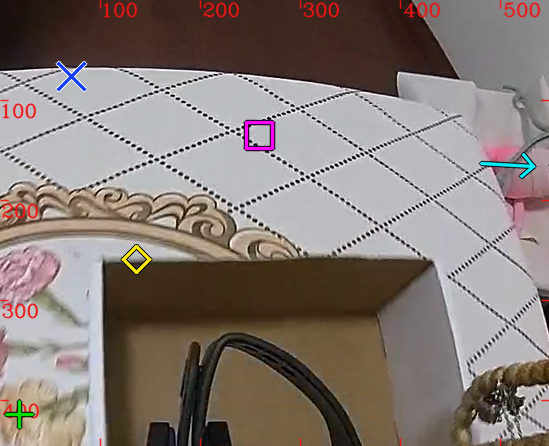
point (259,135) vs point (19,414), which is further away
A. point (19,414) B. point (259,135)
B
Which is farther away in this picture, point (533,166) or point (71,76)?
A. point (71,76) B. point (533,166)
B
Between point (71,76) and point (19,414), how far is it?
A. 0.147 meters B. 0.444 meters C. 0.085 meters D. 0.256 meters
D
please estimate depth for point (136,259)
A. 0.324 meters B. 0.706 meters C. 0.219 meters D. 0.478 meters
C
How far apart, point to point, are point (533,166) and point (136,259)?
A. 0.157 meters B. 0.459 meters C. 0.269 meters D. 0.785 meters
D
